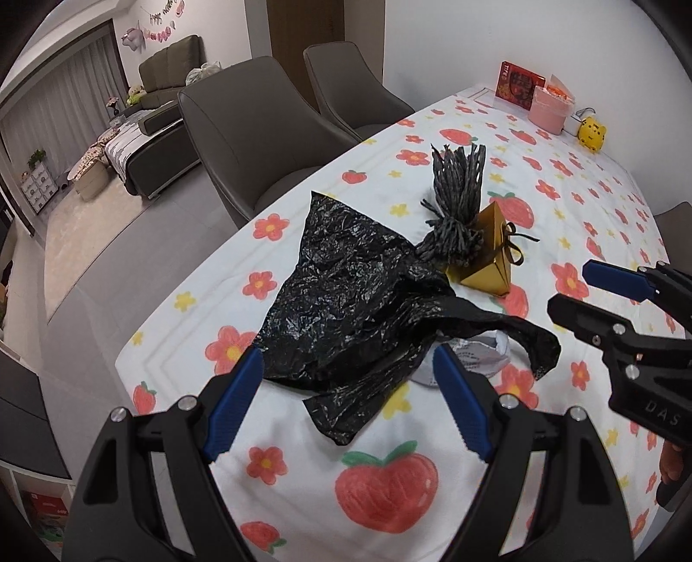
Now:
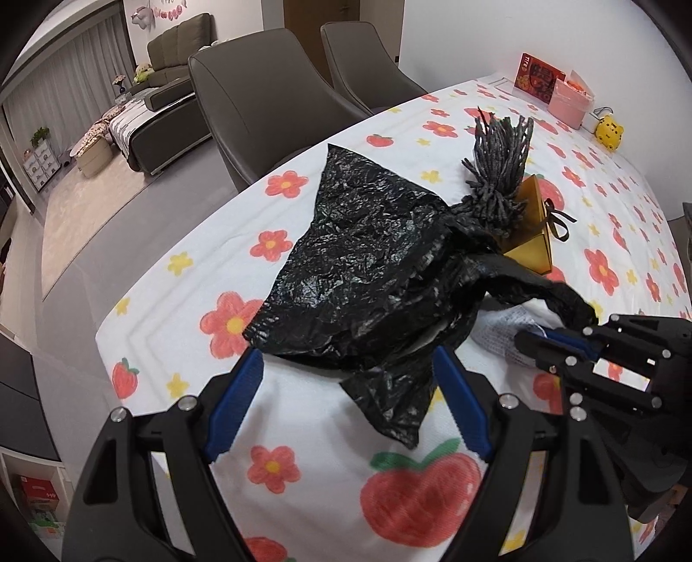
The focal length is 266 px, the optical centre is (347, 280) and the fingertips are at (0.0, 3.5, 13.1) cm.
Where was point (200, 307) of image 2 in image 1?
[204, 338]
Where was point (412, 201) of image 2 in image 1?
[382, 244]
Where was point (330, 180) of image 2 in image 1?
[313, 226]
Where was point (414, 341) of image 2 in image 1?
[370, 370]
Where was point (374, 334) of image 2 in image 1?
[334, 364]
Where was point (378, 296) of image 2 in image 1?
[345, 332]
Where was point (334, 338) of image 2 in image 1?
[307, 366]
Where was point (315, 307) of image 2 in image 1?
[297, 339]
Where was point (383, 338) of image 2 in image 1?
[341, 368]
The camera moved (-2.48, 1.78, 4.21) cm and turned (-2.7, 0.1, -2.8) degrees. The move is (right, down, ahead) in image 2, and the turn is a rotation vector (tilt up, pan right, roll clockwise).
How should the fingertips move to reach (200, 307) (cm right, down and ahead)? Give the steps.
In image 1: (204, 338)
Lens distortion: too large to triangulate
Depth ~ 18.3 cm
Right of the camera ~ -11.4 cm
Down from the camera ~ 2.1 cm
Offset = (right, down, depth) - fingertips = (-11.4, 2.1, 18.3) - (0.0, 3.5, 13.1) = (-11.4, -1.4, 5.2) cm
Between the fingers? no
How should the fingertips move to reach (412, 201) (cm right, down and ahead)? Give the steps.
In image 1: (382, 244)
Lens distortion: too large to triangulate
Depth ~ 21.0 cm
Right of the camera ~ 5.4 cm
Down from the camera ~ -6.6 cm
Offset = (right, down, depth) - fingertips = (5.4, -6.6, 21.0) - (0.0, 3.5, 13.1) = (5.4, -10.1, 7.9) cm
Between the fingers? no
